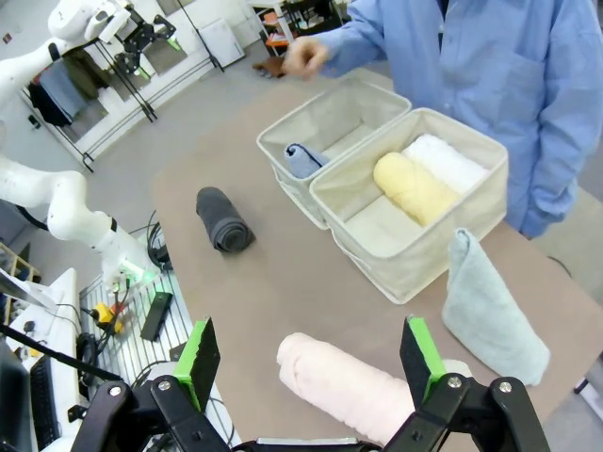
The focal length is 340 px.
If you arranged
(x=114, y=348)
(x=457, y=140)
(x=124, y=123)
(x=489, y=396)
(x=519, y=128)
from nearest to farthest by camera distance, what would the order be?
(x=489, y=396), (x=519, y=128), (x=457, y=140), (x=114, y=348), (x=124, y=123)

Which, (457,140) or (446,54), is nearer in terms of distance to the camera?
(446,54)

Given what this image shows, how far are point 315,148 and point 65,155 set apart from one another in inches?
164.12

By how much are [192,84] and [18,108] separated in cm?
229.8

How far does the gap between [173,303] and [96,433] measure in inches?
36.55

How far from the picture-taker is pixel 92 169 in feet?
12.243

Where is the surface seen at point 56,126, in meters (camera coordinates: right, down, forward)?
(-2.972, -1.295, 3.232)

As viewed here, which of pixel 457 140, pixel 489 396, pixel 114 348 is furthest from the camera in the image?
pixel 114 348

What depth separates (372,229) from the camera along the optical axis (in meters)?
0.642

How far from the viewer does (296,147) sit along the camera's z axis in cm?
55.9

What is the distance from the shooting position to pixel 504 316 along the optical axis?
0.361 metres

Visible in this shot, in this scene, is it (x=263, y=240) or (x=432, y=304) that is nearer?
(x=432, y=304)

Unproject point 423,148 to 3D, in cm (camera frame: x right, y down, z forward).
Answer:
(22.9, -16.2, 60.9)

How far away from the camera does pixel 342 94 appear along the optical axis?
757 millimetres

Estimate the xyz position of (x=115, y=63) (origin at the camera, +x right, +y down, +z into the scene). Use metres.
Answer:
(-2.243, -2.044, 3.323)

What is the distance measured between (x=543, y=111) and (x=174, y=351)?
95.7 cm

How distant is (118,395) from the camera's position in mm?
84

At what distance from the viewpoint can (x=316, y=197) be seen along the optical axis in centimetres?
55.8

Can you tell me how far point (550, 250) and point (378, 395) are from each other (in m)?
1.363

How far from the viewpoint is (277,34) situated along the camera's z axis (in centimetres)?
314.5

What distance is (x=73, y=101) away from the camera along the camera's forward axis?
10.466ft

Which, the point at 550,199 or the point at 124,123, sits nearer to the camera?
the point at 550,199

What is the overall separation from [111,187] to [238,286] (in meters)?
3.143
